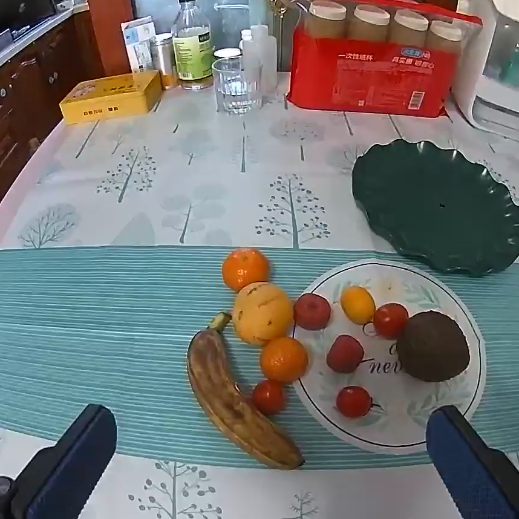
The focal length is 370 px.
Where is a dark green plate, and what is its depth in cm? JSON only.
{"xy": [435, 203], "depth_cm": 43.1}
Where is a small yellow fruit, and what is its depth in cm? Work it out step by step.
Position in the image: (358, 304)
Endpoints: (346, 287), (369, 321)
Size in pixels = sqrt((369 - 346)^2 + (321 - 287)^2) = 41 px
Actual size ≈ 3.7 cm
Depth = focal length * actual size / size in pixels = 370 * 3.7 / 41 = 33.4 cm
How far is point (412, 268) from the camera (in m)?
0.385
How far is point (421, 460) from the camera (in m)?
0.277
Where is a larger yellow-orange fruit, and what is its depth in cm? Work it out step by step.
Position in the image: (264, 310)
Endpoints: (233, 324), (289, 300)
Size in pixels = sqrt((289 - 233)^2 + (324 - 300)^2) = 61 px
Actual size ≈ 5.1 cm
Depth = focal length * actual size / size in pixels = 370 * 5.1 / 61 = 30.9 cm
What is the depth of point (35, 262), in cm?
39.5
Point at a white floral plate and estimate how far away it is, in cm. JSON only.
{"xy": [395, 424], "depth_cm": 29.6}
